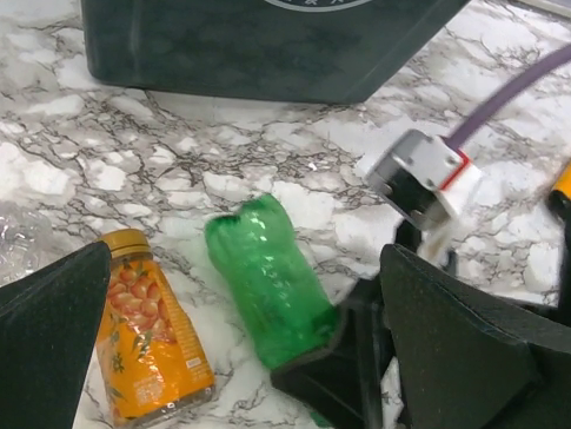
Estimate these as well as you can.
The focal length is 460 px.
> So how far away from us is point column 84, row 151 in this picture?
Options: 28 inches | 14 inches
14 inches
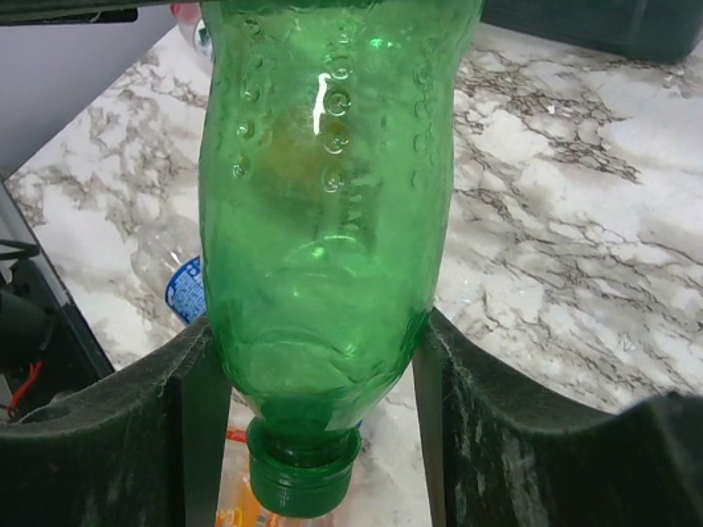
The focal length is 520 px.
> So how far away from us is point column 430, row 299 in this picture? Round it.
5 inches
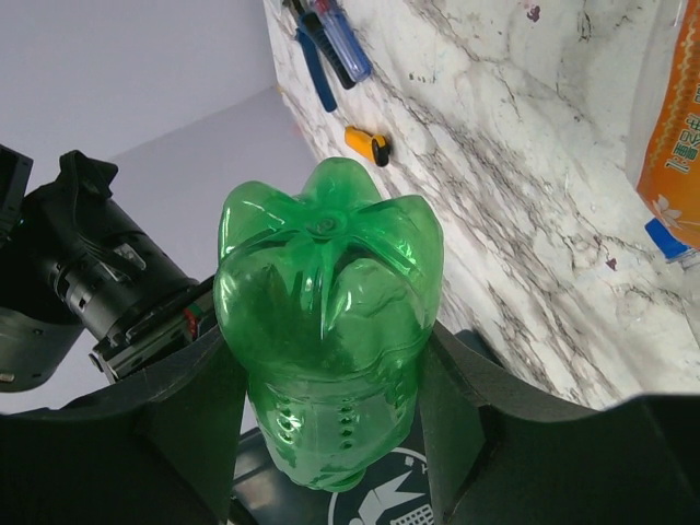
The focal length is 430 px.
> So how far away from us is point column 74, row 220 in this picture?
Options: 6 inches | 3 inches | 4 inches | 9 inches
9 inches
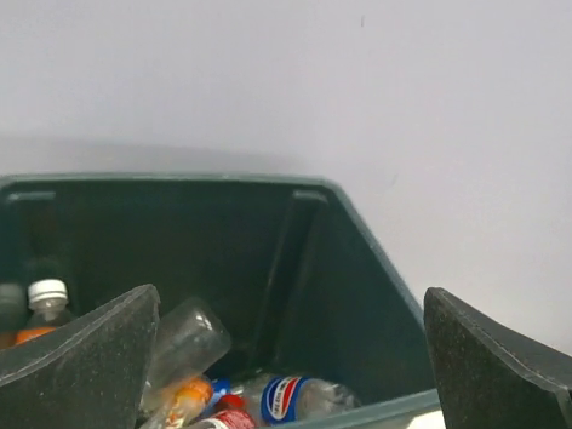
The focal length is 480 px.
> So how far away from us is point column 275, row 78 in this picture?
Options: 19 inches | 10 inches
19 inches
